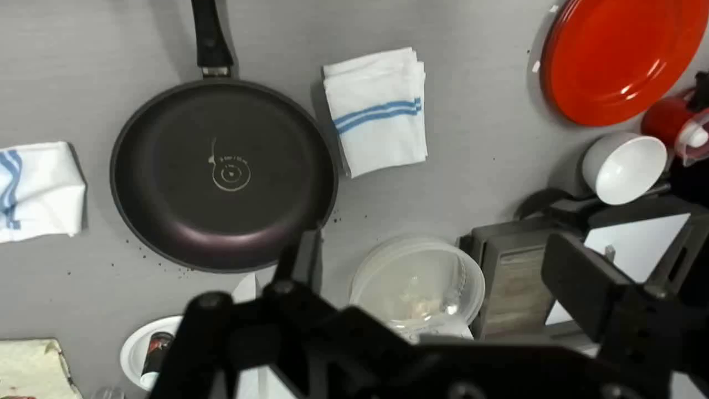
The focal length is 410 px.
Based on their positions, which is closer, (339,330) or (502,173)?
(339,330)

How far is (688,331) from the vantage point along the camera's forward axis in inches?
4.40

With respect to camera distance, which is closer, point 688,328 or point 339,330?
point 339,330

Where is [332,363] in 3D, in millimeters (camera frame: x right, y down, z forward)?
(-5, 37, 93)

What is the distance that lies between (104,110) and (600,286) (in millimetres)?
605

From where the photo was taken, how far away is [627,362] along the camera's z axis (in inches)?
3.28

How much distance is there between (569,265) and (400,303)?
25.01 inches

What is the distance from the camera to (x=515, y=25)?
58.6 centimetres

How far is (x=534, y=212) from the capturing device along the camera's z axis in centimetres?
76.7

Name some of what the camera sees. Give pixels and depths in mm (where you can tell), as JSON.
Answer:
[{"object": "clear tub", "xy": [419, 282]}, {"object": "white bowl", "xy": [625, 167], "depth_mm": 696}]

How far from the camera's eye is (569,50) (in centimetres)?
60.1

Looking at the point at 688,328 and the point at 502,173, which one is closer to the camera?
the point at 688,328

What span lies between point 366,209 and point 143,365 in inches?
18.68

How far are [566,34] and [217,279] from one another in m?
0.678

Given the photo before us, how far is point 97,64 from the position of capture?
51.4cm

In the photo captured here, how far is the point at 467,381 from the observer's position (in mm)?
75

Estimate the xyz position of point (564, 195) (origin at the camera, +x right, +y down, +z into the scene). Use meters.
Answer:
(0.394, -0.011, 0.768)

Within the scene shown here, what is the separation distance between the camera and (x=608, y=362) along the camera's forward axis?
82 mm
